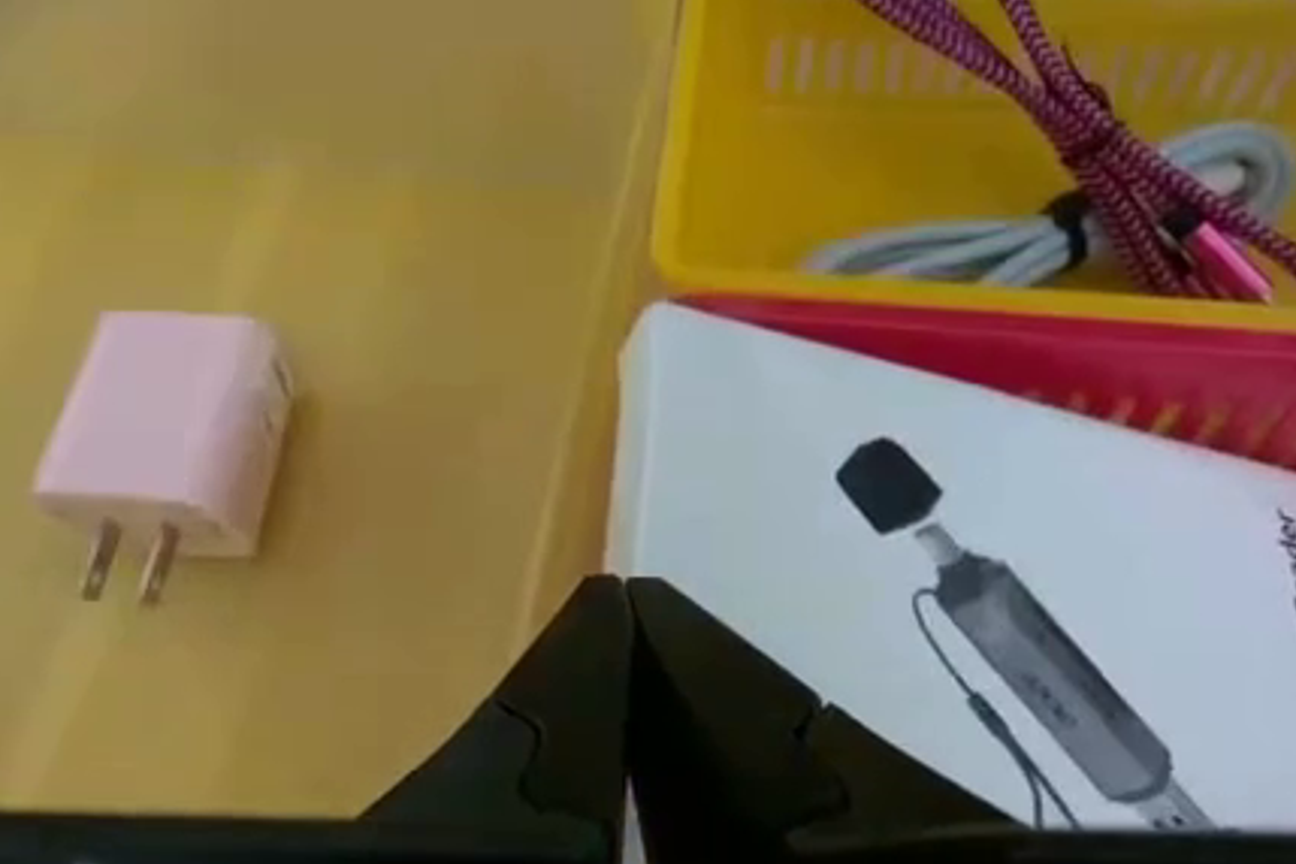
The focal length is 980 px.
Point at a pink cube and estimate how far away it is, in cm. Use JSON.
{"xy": [170, 445], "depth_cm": 18.6}
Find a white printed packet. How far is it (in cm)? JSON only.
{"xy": [1067, 611], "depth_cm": 13.7}
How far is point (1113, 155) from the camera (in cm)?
18.6
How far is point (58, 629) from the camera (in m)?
0.198
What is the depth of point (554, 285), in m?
0.229
